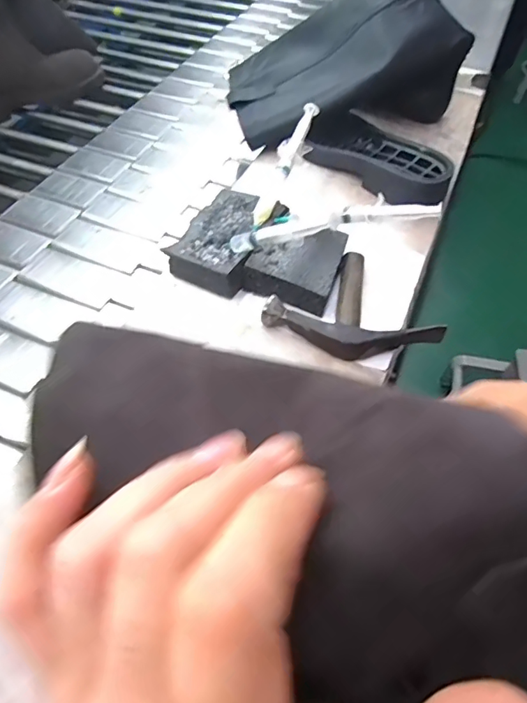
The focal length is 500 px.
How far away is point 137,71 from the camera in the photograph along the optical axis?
0.939 meters

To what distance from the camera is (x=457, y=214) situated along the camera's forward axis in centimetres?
169.3

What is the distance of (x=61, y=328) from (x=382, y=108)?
545mm

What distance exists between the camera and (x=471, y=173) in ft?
6.008

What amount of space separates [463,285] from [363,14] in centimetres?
111.0

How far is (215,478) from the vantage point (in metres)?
0.133

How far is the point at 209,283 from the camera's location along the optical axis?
499 millimetres

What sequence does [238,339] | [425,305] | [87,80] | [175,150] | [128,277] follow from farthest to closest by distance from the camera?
[425,305] → [87,80] → [175,150] → [128,277] → [238,339]

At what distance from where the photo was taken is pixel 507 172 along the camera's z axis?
1.853 m

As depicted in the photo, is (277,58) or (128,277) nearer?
(128,277)

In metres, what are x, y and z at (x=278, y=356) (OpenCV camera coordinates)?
(0.014, 0.005, 0.467)

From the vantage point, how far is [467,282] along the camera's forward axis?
5.269ft

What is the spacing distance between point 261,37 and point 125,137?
440mm

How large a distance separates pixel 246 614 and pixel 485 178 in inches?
80.37

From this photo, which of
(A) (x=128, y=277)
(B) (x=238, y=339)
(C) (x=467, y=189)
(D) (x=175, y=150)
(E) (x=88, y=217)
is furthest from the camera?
(C) (x=467, y=189)

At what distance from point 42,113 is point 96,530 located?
3.026 feet

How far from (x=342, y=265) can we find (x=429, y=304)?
119.8 centimetres

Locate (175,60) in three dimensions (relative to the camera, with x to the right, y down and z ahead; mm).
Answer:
(-172, -572, 975)

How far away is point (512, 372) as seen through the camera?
3.946 ft

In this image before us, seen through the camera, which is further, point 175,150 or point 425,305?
point 425,305

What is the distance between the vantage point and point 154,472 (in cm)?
13.9

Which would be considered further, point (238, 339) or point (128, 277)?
point (128, 277)

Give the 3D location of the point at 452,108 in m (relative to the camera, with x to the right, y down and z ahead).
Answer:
(0.284, -0.366, 0.748)
